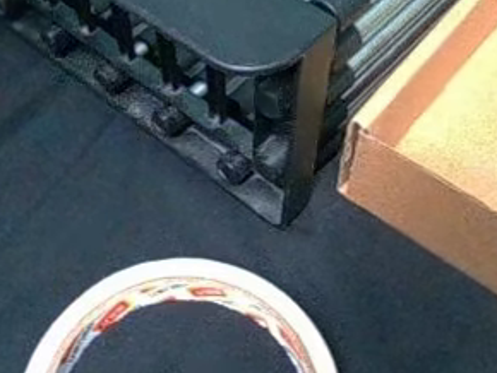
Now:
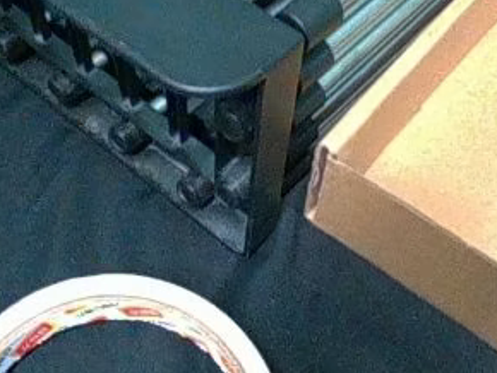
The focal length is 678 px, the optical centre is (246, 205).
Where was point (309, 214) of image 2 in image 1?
[341, 188]
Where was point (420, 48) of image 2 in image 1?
[443, 30]
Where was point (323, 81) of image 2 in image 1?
[352, 62]
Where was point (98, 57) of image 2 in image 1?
[139, 47]
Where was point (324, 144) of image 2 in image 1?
[356, 120]
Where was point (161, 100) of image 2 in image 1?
[201, 85]
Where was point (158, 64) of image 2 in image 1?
[205, 46]
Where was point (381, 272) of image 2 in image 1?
[409, 241]
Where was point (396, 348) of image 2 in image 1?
[425, 309]
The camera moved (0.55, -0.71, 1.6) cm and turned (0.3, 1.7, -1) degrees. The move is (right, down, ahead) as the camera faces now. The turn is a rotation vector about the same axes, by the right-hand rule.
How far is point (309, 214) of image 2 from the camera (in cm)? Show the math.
Same point in image 1: (341, 188)
Lens distortion: small
Corrected for the turn = (341, 188) rotated by (-0.3, -1.7, 1) degrees = (321, 193)
Shift in y = 193 − 214 = -21 px
Pixels from centre = 193 − 205 = -12 px
Depth = (focal length × move down − pixels from centre × move ahead) / shift = (678 × (-0.71) − (-12) × 1.6) / (-21) = (-481.38 − (-19.2)) / (-21) = -462.18 / (-21) = 22.0 cm
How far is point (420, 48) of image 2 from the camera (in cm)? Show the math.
Same point in image 1: (443, 30)
Lens distortion: small
Corrected for the turn = (443, 30) rotated by (-0.3, -1.7, 1) degrees = (424, 38)
Shift in y = 38 − 48 = -10 px
Pixels from centre = 38 − 205 = -167 px
Depth = (focal length × move down − pixels from centre × move ahead) / shift = (678 × (-0.71) − (-167) × 1.6) / (-10) = (-481.38 − (-267.2)) / (-10) = -214.18 / (-10) = 21.4 cm
